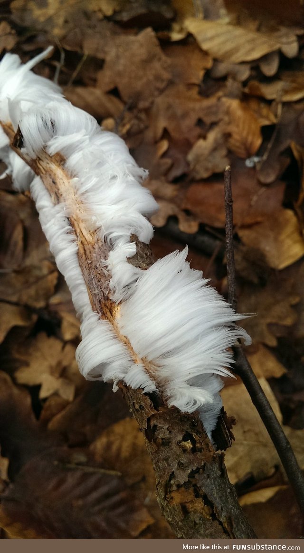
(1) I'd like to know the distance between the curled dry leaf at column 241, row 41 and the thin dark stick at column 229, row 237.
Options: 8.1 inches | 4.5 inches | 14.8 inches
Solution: 8.1 inches
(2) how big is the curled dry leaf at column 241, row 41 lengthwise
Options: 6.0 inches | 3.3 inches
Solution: 3.3 inches
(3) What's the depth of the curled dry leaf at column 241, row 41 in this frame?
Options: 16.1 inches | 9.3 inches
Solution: 16.1 inches
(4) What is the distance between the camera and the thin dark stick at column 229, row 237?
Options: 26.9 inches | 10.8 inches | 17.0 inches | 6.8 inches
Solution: 10.8 inches
